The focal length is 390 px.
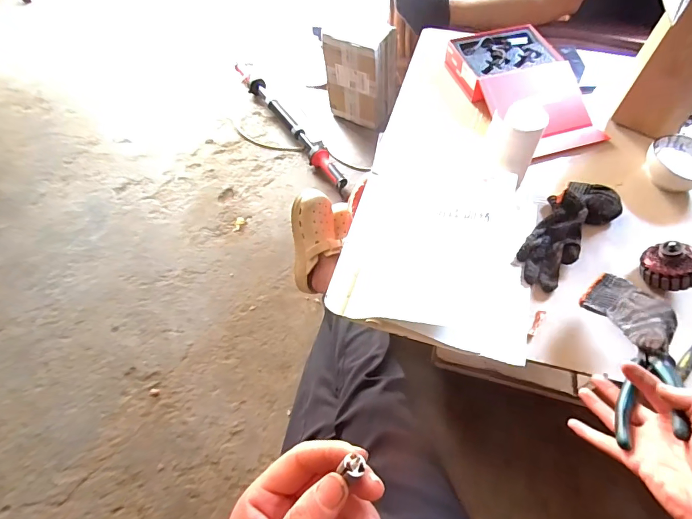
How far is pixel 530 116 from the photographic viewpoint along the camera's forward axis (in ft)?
1.867

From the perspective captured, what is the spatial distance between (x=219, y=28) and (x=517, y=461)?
1.935 metres

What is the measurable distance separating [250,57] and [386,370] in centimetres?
134.4

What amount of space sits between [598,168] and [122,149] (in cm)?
137.7

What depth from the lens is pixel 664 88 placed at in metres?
0.624

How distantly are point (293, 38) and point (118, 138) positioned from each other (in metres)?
0.757

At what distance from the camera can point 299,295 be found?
1.076 metres

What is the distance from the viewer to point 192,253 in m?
1.186

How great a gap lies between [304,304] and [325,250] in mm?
220

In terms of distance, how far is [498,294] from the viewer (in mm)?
574

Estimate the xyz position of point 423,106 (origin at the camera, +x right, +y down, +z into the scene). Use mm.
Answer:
(163, -316, 794)

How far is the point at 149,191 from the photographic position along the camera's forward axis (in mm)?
1315

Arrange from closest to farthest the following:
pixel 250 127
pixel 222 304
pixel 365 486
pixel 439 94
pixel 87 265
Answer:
pixel 365 486
pixel 439 94
pixel 222 304
pixel 87 265
pixel 250 127

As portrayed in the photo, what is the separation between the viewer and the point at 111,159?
1.342 meters

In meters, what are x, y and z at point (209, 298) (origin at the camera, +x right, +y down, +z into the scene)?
(-0.371, 0.108, 1.138)

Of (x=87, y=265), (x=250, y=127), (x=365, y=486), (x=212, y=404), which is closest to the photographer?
(x=365, y=486)

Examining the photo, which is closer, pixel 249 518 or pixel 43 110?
pixel 249 518

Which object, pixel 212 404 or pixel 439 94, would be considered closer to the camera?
pixel 439 94

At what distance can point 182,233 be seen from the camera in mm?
1214

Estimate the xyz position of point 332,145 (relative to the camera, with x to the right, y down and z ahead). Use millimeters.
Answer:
(-37, -380, 1320)

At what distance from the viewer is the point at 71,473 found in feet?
3.145

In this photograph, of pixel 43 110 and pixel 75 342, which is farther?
pixel 43 110

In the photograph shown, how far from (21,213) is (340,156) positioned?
0.957m
